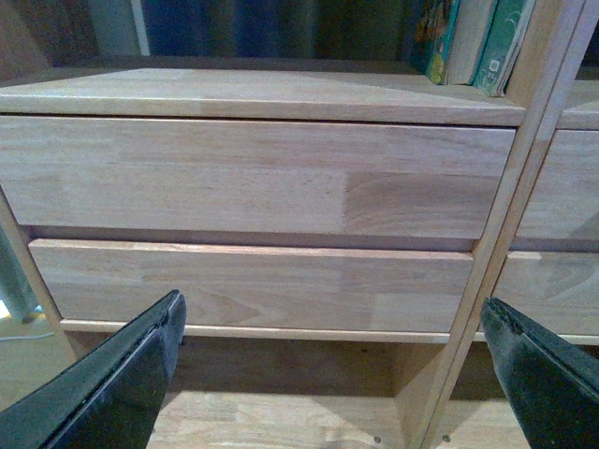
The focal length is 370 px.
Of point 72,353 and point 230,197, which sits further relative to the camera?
point 72,353

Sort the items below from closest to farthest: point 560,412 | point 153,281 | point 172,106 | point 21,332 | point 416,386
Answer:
point 560,412
point 172,106
point 153,281
point 416,386
point 21,332

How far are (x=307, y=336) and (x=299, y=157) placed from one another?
0.271m

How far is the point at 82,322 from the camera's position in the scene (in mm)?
537

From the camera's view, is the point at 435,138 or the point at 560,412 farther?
the point at 435,138

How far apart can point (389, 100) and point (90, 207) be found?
1.161ft

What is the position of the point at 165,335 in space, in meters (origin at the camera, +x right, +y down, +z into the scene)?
(-0.031, 0.025, 0.087)

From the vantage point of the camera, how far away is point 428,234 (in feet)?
1.434

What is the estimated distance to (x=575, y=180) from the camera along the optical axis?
1.305 feet

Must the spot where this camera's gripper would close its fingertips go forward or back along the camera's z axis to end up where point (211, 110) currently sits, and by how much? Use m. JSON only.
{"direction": "forward", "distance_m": 0.266}

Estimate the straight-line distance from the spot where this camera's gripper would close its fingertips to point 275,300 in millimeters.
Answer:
407

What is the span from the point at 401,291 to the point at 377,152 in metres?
0.199

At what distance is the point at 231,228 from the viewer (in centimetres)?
44.0

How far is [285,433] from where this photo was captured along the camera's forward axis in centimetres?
74.9

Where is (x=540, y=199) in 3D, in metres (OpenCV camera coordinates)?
(0.269, -0.033, 0.413)

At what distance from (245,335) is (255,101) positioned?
1.080 feet

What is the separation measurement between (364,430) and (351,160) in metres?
0.613

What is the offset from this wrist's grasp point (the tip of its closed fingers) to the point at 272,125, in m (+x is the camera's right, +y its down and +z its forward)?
(-0.035, -0.124, 0.270)

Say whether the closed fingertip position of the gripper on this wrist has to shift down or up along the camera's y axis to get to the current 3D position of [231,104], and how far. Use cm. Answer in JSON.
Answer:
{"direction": "up", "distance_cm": 14.4}

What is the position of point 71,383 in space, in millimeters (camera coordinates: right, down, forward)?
(-40, 27, 66)

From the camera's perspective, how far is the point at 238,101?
1.195 ft

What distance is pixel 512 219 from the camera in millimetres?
426

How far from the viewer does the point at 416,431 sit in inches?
26.53

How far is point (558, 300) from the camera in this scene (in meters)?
0.493

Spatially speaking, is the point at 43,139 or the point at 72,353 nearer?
the point at 43,139

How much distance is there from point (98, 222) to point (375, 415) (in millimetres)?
665

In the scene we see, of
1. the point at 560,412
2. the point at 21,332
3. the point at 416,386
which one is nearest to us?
the point at 560,412
